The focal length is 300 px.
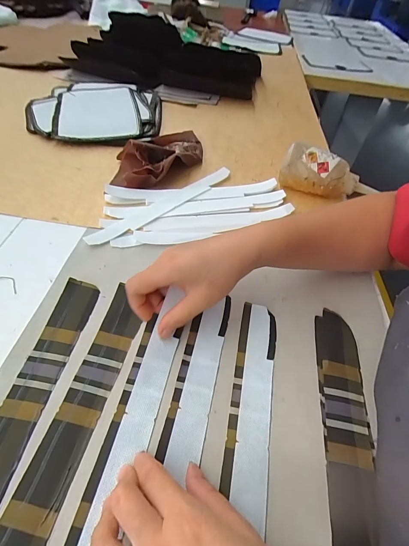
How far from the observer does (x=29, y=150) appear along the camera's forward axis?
49.6 centimetres

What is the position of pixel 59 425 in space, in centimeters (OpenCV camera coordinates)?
(-11.5, 12.2, 23.9)

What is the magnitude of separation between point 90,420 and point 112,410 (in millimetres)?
19

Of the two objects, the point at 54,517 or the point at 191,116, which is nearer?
the point at 54,517

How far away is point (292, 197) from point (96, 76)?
0.578m

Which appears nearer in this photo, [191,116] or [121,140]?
[121,140]

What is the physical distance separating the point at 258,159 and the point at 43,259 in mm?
391

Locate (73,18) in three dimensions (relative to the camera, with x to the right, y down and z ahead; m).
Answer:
(-0.458, -0.890, 1.047)

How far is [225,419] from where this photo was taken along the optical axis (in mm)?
251

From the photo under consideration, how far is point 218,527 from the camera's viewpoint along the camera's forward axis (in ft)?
0.540

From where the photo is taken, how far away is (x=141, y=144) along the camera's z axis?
464 mm

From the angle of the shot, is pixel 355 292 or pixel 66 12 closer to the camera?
pixel 355 292

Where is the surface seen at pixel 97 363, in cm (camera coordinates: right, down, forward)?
(-9.7, 8.3, 27.4)

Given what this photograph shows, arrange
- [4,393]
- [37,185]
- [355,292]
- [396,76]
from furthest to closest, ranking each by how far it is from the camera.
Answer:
[396,76] → [37,185] → [355,292] → [4,393]

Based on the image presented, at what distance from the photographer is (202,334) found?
30.0 cm

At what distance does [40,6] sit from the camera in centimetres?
106.6

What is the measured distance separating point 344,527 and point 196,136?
57.5 cm

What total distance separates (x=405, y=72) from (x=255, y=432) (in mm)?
1290

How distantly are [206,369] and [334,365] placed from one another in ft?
0.394

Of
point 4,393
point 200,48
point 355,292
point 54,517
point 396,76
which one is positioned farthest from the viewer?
point 396,76

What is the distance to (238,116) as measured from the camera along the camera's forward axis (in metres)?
0.656

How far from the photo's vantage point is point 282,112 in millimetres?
700

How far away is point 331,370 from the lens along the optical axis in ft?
0.912
